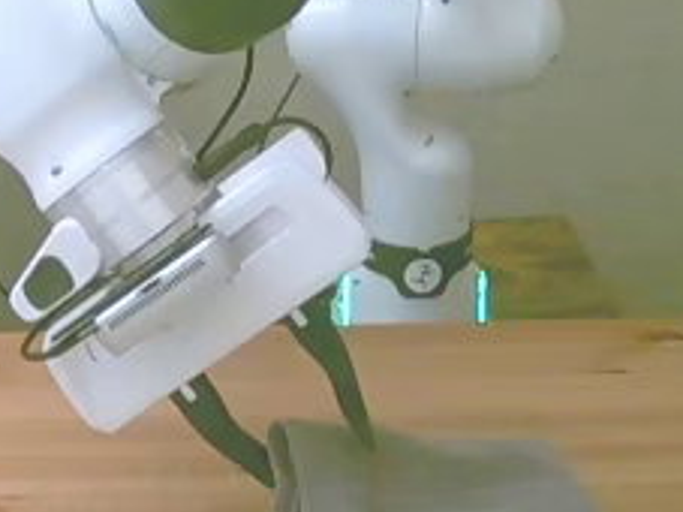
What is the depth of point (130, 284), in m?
0.668
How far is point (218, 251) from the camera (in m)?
0.662
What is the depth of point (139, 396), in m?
0.696
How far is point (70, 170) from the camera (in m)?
0.627
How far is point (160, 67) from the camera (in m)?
0.650
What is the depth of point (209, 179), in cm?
66.2
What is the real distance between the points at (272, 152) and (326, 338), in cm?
10.9
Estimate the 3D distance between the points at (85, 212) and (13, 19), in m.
0.103
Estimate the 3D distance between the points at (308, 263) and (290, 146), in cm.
6.4
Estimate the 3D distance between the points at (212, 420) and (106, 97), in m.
0.194
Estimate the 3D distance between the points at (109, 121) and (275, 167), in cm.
9.1
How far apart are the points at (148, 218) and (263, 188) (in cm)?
6.4
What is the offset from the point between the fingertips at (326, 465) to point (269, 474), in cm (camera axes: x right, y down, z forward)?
-3.4, 0.6, 0.4
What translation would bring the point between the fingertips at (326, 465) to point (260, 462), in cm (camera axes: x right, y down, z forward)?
-4.0, -0.2, 0.2
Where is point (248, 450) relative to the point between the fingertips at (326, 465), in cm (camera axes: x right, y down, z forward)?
-4.7, -0.9, -0.5
